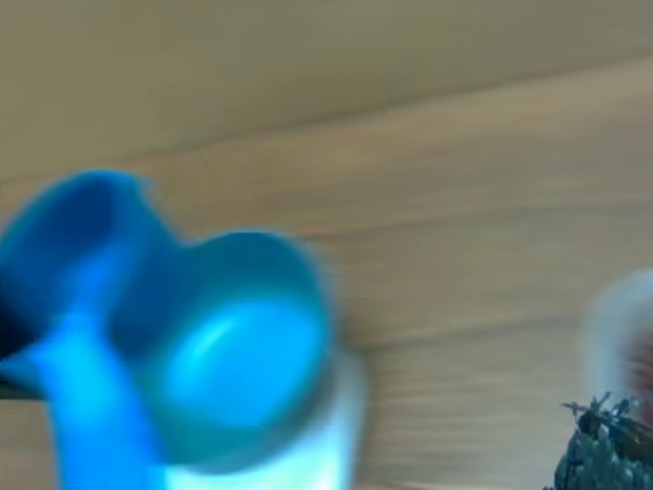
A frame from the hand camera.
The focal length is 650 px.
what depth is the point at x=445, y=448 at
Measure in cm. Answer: 42.3
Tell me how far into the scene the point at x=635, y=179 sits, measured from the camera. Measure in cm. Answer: 49.9
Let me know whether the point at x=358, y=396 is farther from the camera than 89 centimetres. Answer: No.
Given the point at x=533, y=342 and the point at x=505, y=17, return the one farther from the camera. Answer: point at x=505, y=17
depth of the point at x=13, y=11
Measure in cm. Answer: 63.7
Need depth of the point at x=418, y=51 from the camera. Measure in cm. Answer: 61.3
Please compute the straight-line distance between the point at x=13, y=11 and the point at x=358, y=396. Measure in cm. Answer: 52.7
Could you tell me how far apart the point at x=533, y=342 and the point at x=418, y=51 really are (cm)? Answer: 30.0
